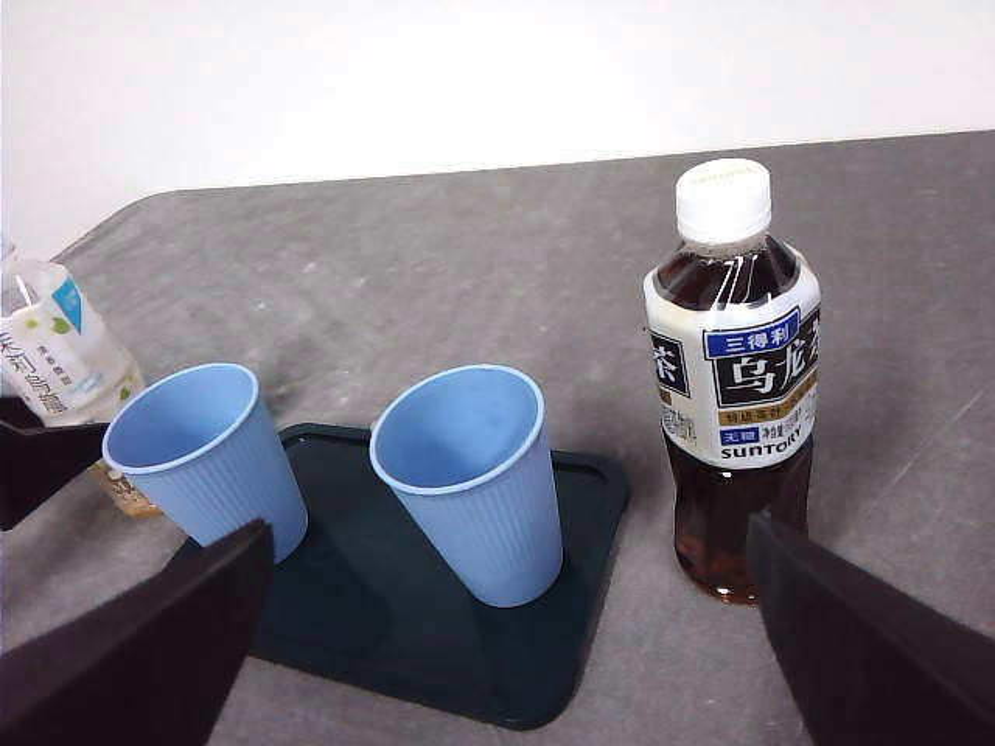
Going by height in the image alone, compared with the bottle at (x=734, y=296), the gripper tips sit lower.
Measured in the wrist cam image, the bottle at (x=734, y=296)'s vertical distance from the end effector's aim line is 0.4 inches up.
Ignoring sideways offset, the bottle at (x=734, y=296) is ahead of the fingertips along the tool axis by 4.9 inches.
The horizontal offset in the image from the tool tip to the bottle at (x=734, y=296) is 2.9 inches to the right.
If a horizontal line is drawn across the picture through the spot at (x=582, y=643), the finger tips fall above it.
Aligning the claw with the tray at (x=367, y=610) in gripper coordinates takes 3.1 inches to the left and 7.4 inches down.
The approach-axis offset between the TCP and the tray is 8.1 inches.
